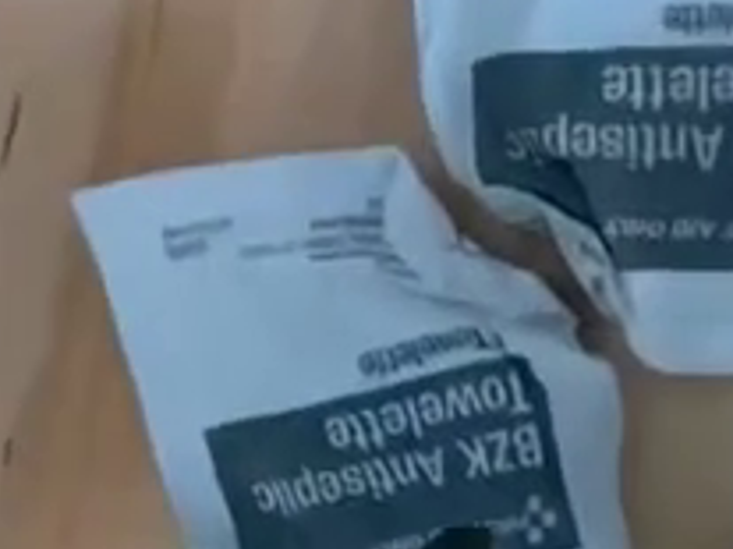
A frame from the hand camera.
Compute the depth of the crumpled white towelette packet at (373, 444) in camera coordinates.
Around 0.112 metres.
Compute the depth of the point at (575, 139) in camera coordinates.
Around 0.103 metres.
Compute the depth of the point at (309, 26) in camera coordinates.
Around 0.116 metres.
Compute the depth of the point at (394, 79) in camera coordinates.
Around 0.113 metres.
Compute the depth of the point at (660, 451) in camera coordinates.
Around 0.106 metres.
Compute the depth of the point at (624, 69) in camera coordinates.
Around 0.102 metres.
